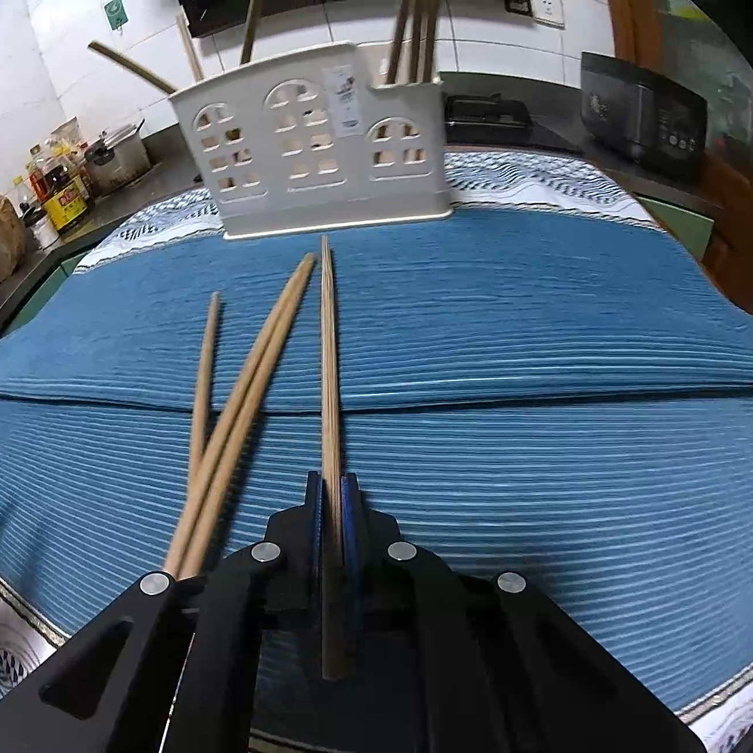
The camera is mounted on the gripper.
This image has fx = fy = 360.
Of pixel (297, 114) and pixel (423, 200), pixel (423, 200) is lower.
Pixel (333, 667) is 1.7 centimetres above the work surface.
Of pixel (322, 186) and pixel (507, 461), pixel (322, 186) is higher.
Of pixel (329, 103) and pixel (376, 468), pixel (376, 468) is lower.
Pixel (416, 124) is 7.5 centimetres above the work surface.
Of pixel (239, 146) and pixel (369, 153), pixel (239, 146) is higher.
